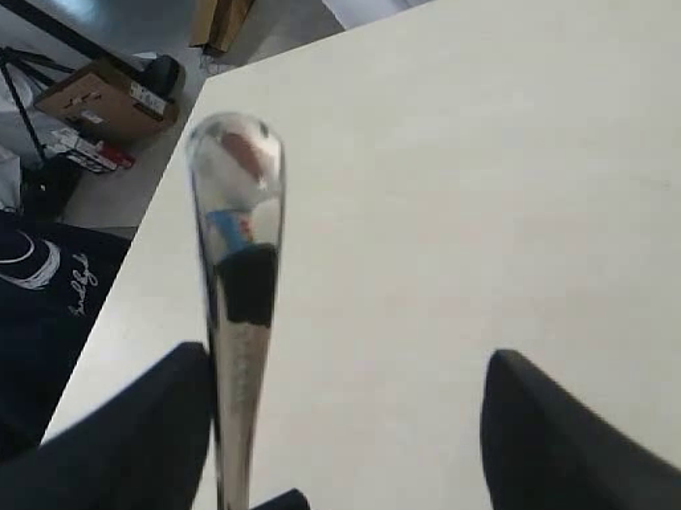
Are the camera and pixel [209, 17] separated by more than 400 centimeters?
Answer:
no
Tell me the distance between pixel [326, 31] and pixel [209, 17]. [centimetres]
Answer:
58.8 centimeters
Depth reading at pixel [326, 31], in centimetres?
Answer:
191.0 centimeters
Give me the range from the camera to pixel [358, 406]. [centimetres]
Answer:
39.7 centimeters
Could you estimate how far pixel [496, 278] is from the camera, in centimetres?
Answer:
37.5 centimeters
How far is pixel [358, 406] away from pixel [496, 278], in centimetres?
Answer:
11.2 centimeters
Let me know the depth of pixel [368, 423]. [centimetres]
Answer:
38.7 centimeters
Distance of pixel [284, 425] from the lens, in centimetres?
Answer:
42.9 centimeters
